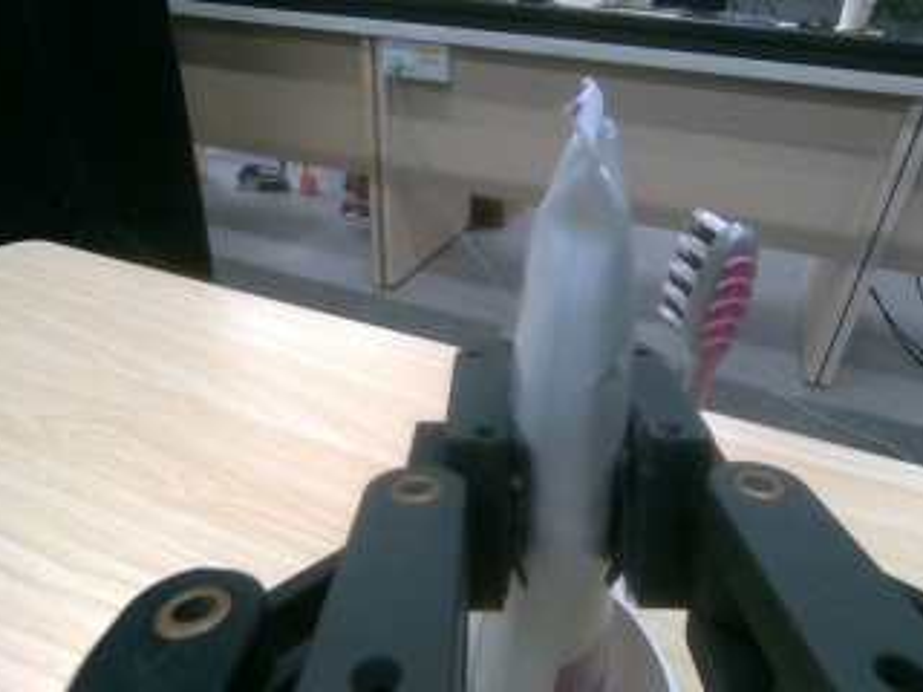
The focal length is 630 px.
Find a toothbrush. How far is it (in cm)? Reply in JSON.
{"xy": [710, 281], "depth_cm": 12.3}
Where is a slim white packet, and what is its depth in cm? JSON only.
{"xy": [540, 641], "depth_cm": 8.7}
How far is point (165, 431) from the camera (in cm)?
33.2
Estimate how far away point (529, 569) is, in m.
0.084
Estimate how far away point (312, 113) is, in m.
1.565
